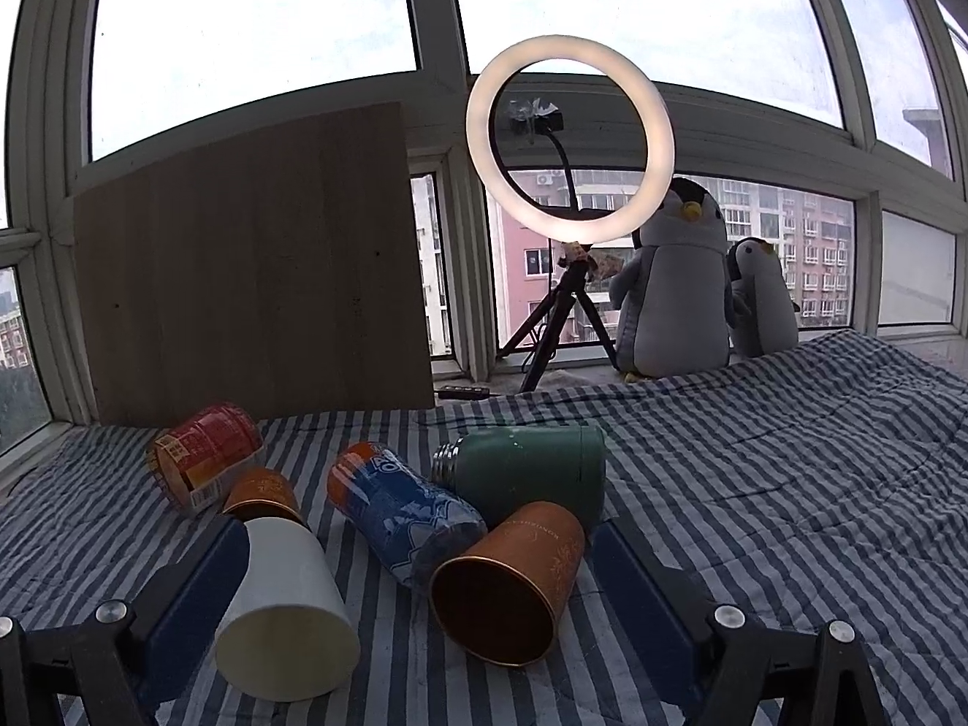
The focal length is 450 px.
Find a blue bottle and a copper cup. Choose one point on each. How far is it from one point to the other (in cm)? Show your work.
Blue bottle: pixel (406, 518), depth ≈ 25.8 cm
Copper cup: pixel (508, 591), depth ≈ 23.8 cm
Difference across the image ≈ 7.2 cm
Depth difference = 25.8 - 23.8 = 2.0 cm
Straight-line distance = sqrt(difference across the image^2 + depth difference^2) = sqrt(7.2^2 + 2.0^2) = 7.5 cm
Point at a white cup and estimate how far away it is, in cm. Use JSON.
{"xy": [286, 617], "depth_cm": 18.7}
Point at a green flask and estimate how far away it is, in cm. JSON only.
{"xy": [523, 471], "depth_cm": 29.5}
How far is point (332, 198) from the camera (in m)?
0.531
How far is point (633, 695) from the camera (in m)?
0.171
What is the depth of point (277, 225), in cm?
54.1
